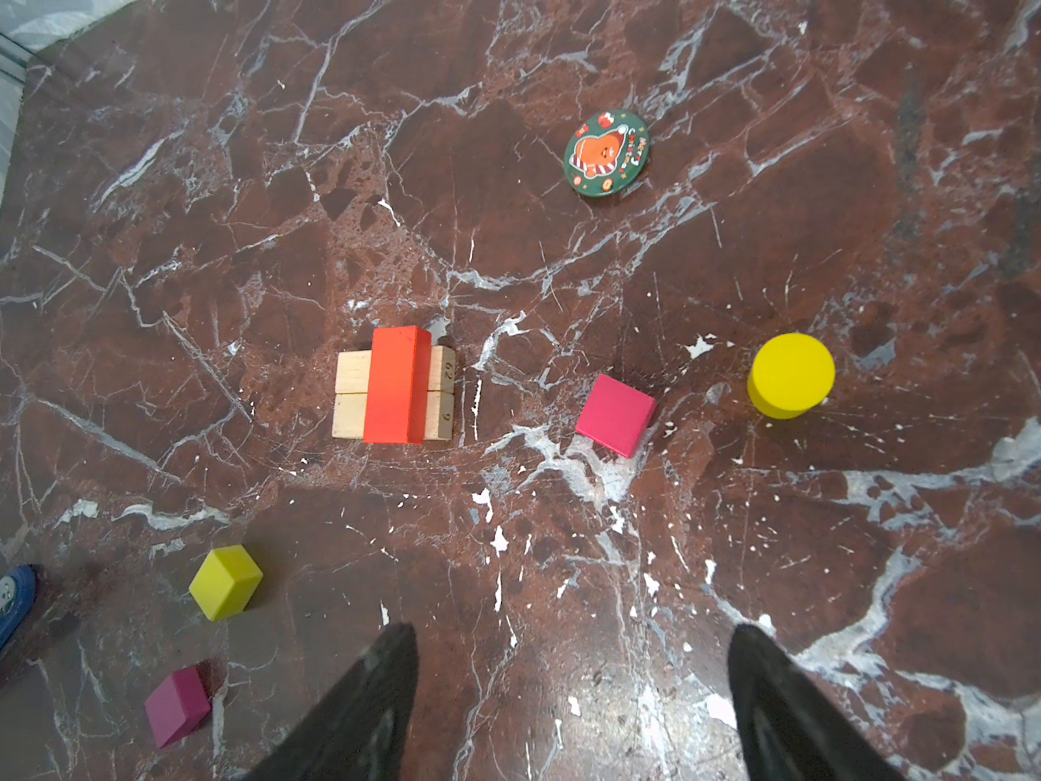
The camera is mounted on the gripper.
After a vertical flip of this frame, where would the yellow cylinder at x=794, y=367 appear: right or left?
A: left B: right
B

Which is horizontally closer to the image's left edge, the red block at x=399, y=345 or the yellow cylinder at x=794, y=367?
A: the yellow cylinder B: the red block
B

